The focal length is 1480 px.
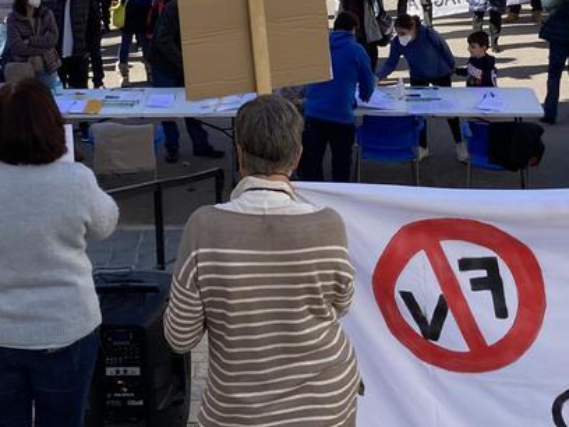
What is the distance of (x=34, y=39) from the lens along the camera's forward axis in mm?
12507

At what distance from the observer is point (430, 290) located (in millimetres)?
4979

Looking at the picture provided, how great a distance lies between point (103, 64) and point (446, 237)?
1135 cm

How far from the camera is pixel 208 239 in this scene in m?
4.30

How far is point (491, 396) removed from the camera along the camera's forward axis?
16.5ft

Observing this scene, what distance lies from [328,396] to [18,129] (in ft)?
4.56

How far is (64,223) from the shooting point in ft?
16.4

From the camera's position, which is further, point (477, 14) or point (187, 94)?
point (477, 14)

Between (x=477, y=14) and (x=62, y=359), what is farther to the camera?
(x=477, y=14)

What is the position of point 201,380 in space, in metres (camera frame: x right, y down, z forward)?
(-0.40, 0.81, 7.25)

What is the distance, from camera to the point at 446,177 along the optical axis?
12.0 m

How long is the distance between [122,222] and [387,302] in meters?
6.25

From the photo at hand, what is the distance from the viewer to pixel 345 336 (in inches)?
181

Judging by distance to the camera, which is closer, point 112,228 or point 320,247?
point 320,247

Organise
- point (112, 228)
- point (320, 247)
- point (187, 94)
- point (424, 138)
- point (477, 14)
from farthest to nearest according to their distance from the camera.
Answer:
point (477, 14)
point (424, 138)
point (187, 94)
point (112, 228)
point (320, 247)

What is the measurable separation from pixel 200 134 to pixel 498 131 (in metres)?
2.71

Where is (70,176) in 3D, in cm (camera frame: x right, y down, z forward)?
(-72, -13, 503)

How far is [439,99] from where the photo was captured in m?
11.3

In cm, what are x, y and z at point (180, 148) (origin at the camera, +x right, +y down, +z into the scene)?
(-91, -57, 1294)

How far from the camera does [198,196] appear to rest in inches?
456

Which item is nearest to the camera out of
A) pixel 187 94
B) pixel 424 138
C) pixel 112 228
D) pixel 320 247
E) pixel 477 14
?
pixel 320 247

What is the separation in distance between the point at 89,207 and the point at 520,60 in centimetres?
1140

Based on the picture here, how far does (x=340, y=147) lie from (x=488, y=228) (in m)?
5.84
